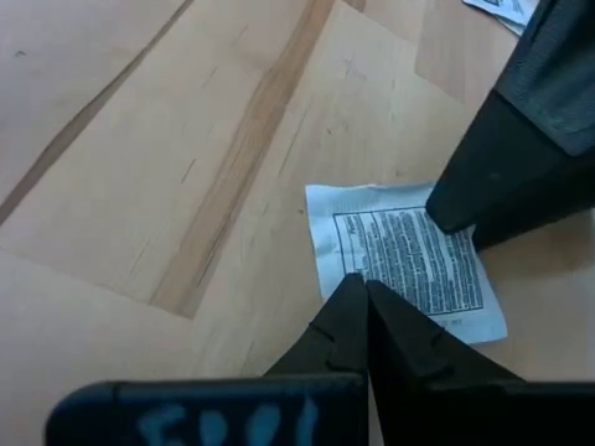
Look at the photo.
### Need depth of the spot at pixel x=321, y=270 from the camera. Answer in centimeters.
8.3 cm

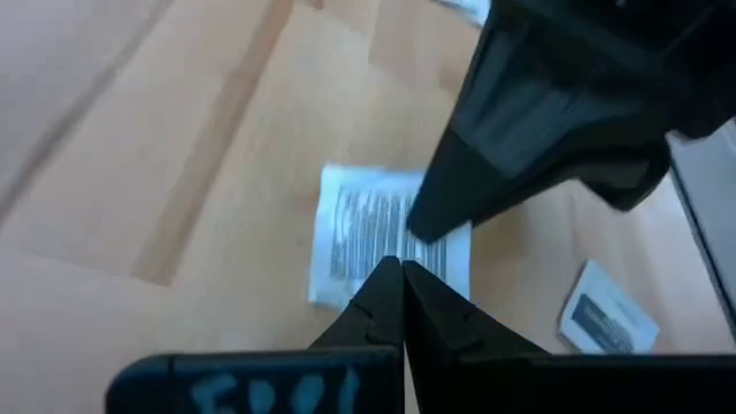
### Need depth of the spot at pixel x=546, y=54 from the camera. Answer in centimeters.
10.4 cm

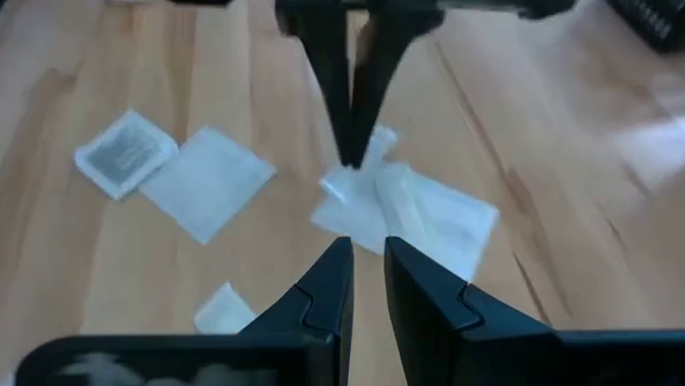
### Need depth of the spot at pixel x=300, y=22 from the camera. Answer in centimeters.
15.4 cm

